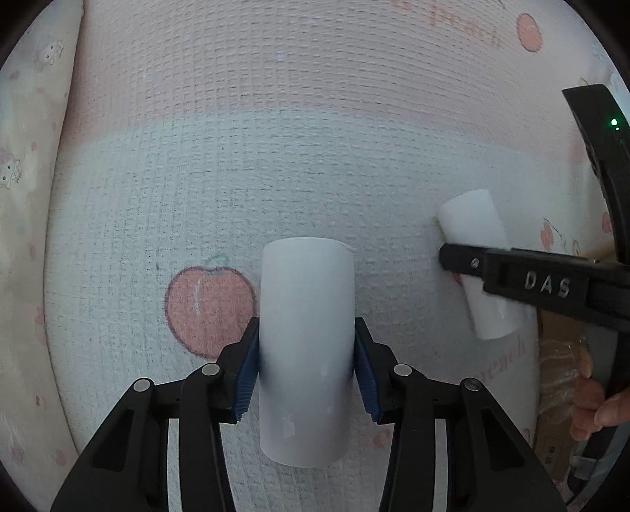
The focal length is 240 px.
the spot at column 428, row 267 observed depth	0.155 meters.
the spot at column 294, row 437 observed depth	0.083 meters.
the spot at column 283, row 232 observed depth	0.145 meters.
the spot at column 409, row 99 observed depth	0.182 meters.
